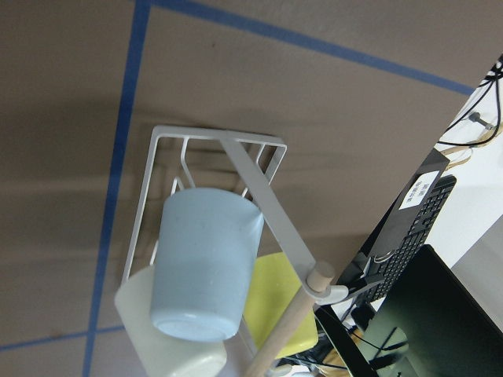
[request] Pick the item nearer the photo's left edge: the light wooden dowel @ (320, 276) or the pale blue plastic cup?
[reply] The pale blue plastic cup.
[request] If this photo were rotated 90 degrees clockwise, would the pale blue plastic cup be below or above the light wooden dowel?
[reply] Above.
